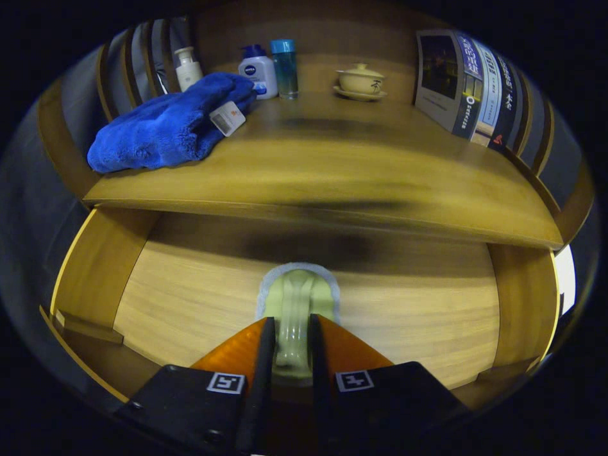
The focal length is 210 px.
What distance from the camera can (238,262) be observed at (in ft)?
0.724

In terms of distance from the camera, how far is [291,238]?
23.9 centimetres

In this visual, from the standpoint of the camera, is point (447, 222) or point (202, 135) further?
point (202, 135)

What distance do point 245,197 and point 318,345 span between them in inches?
4.05

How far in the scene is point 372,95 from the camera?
10.23 inches

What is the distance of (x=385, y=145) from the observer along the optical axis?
0.159 metres

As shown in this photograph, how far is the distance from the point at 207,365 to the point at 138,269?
9.24 inches

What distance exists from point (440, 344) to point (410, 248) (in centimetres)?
13.1

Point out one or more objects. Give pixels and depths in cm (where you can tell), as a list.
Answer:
- open drawer [185,299]: 18.9 cm
- blue towel [165,126]: 11.5 cm
- teacup [361,80]
- pale green packet [297,299]: 14.3 cm

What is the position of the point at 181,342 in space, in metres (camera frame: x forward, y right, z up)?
(0.155, -0.123, -0.132)

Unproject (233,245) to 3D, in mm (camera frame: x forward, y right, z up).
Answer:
(236, -82, -24)

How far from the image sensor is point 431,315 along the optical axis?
16.6 cm

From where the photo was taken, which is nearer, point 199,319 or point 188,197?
point 188,197

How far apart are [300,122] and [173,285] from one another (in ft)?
0.828

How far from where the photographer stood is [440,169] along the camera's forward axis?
0.136m

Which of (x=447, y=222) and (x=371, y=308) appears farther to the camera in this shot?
(x=371, y=308)

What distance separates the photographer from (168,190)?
130 millimetres

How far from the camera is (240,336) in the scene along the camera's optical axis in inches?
4.07
